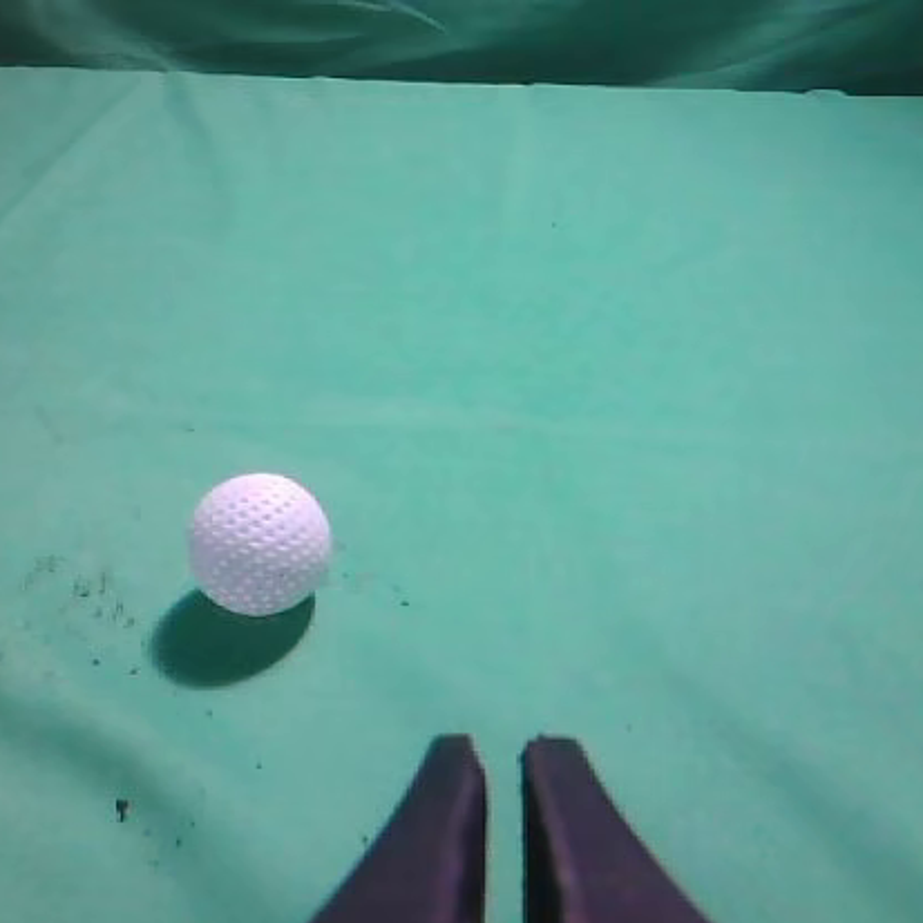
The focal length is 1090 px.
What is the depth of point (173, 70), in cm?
71.2
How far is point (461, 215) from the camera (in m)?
0.523
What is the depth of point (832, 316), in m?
0.449
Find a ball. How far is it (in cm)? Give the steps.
Location: (262, 541)
Opposite edges: (188, 545), (331, 545)
Apparent span = 331 - 188 = 143 px
Real span ≈ 3.8 cm
Distance = focal length · real span / apparent span = 1090 · 3.8 / 143 = 29.0 cm
